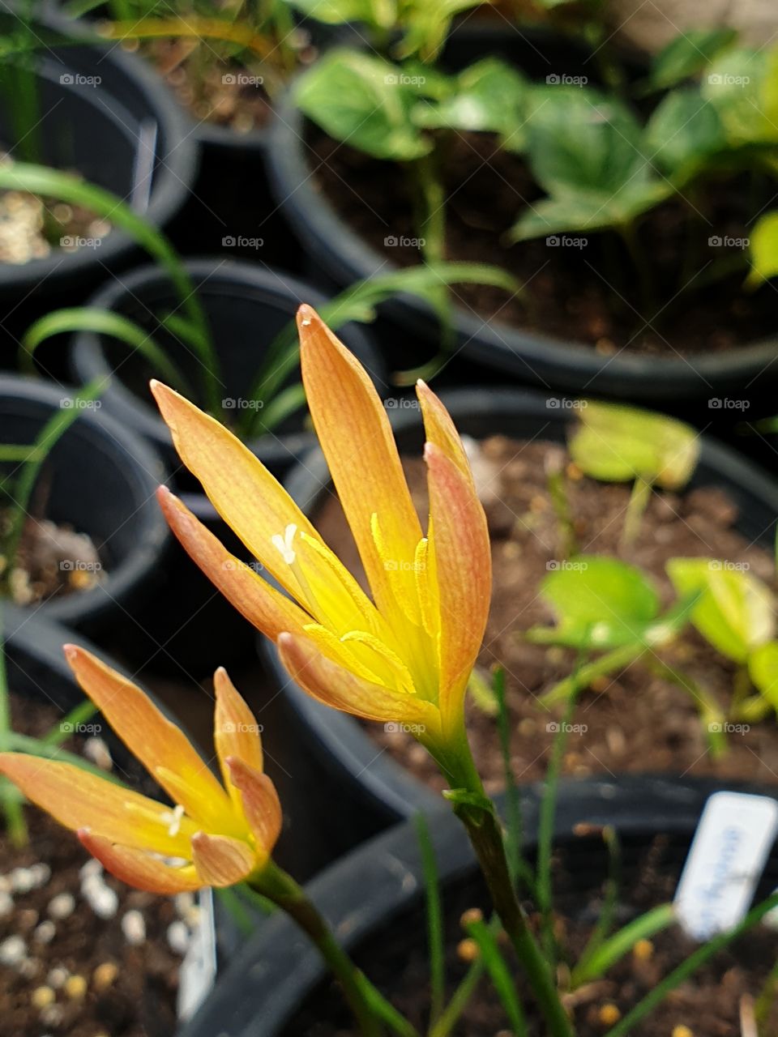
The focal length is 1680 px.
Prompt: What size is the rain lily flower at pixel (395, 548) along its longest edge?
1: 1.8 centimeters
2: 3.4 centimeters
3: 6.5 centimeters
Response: 3

